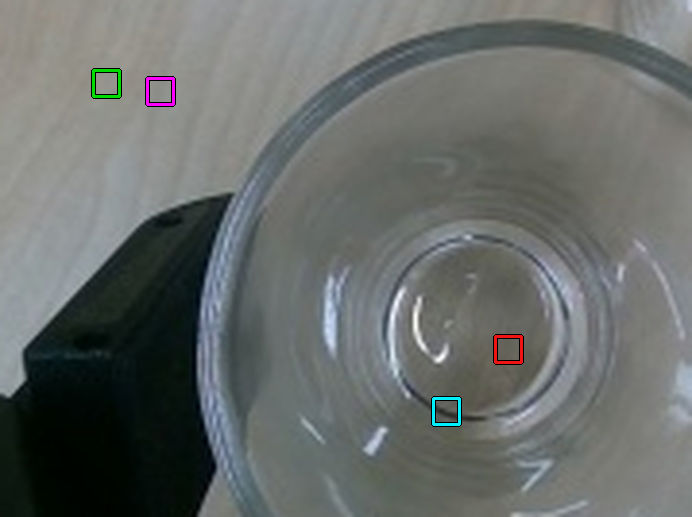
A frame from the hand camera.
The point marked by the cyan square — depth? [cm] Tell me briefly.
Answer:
Maybe 17.9 centimeters.
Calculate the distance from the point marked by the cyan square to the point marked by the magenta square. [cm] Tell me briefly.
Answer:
It comes to 11.2 centimeters.
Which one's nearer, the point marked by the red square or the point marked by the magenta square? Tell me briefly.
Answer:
The point marked by the red square is closer to the camera.
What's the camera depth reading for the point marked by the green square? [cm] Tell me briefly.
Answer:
It's roughly 22.4 centimeters from the lens.
